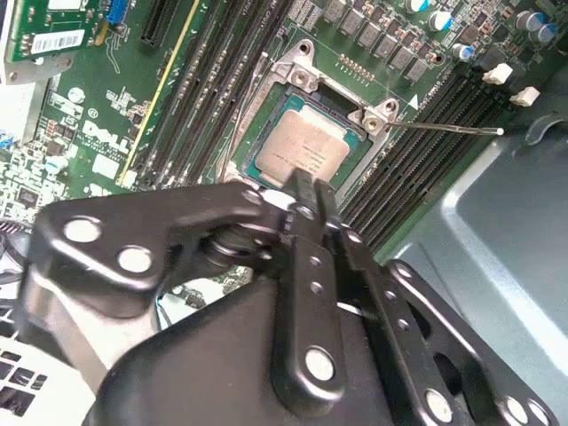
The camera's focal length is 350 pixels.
**i need the depth for point (120, 191)**
about 22.0cm

**what depth is point (462, 81) at**
about 18.4cm

**How far is point (462, 81) away from point (153, 327)?**
about 19.1cm

**Calculate the distance from point (160, 140) to point (271, 233).**
about 12.1cm

**For this image, determine the depth of point (250, 55).**
about 17.9cm

**What's the spatial distance between point (360, 59) and point (120, 191)?**
about 16.2cm

**Compute the depth of point (360, 59) in camera coordinates.**
about 18.2cm

**Which one is closer to the lens, point (271, 233) or point (160, 140), in this image?**
point (271, 233)

